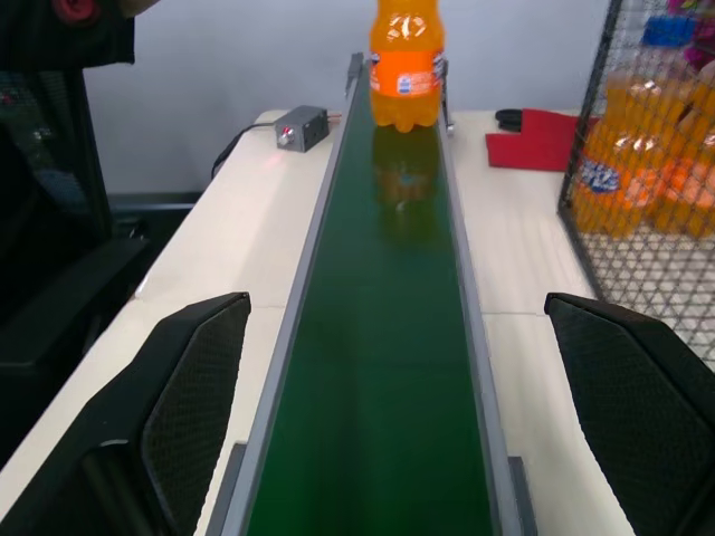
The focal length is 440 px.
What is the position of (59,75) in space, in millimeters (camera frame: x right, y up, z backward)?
(-381, 249, -558)

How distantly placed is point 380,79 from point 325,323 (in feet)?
0.83

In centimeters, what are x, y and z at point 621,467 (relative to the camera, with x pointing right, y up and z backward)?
(4.5, -3.4, -7.4)

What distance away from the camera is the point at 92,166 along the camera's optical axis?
0.63m

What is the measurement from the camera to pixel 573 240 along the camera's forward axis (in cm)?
36.8

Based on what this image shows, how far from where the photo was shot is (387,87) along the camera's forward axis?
14.74 inches

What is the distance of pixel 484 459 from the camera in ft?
0.50

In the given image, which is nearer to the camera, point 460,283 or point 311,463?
point 311,463

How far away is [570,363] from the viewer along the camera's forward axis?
93 millimetres

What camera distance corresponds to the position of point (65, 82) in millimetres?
573

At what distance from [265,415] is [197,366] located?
0.354 ft

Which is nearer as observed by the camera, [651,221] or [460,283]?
[460,283]

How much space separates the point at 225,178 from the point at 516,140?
0.34m

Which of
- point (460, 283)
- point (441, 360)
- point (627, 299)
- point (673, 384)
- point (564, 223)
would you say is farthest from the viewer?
point (564, 223)

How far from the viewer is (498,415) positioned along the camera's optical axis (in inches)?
6.61

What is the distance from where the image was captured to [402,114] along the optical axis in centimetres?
38.8

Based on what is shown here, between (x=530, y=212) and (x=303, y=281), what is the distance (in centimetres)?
25.8

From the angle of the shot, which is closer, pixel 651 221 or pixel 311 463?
pixel 311 463

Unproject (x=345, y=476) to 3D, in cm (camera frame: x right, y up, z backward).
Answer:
(-0.4, -7.1, -15.0)

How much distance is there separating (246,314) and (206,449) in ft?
0.11

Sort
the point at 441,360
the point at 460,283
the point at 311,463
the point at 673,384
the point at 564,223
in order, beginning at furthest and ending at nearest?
the point at 564,223 → the point at 460,283 → the point at 441,360 → the point at 311,463 → the point at 673,384

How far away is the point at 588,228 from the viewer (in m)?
0.37
